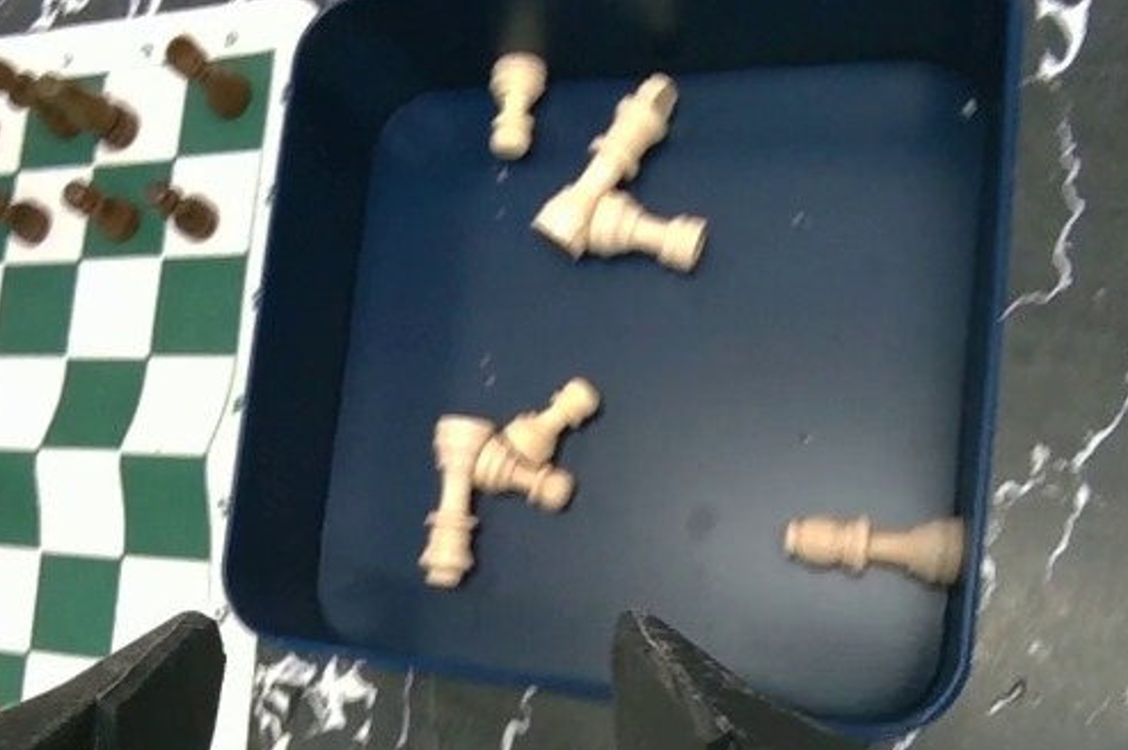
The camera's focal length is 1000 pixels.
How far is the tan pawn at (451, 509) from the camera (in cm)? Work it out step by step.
Actual size ≈ 5.0 cm
Endpoints: (439, 587), (466, 417)
Size in pixels = √((466 - 439)² + (587 - 417)²) = 172 px
Depth = focal length · actual size / size in pixels = 1000 · 5.0 / 172 = 29.1 cm
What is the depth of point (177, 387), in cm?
34.7
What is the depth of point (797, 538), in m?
0.259
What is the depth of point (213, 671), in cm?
15.1
